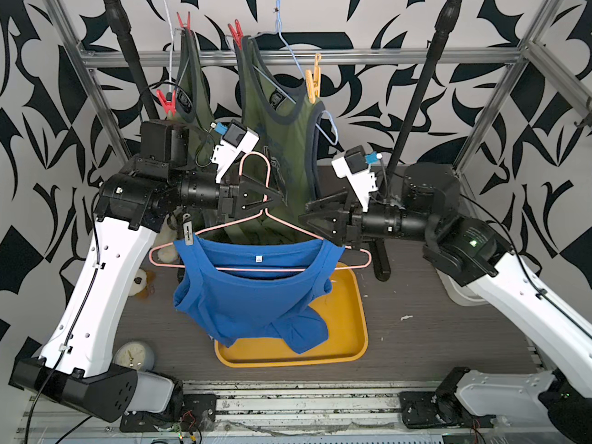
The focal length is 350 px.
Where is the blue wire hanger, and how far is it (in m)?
(327, 124), 1.158 m
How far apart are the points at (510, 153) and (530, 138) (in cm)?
8.3
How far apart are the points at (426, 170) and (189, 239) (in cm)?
38.7
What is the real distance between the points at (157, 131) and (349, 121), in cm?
77.8
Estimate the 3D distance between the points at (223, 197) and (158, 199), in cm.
9.3
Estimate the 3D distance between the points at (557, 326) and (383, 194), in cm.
58.9
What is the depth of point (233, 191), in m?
0.504
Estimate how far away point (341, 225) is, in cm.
52.0
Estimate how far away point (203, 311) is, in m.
0.717
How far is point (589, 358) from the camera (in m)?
0.395
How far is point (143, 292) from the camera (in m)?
0.932
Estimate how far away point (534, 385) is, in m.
0.511
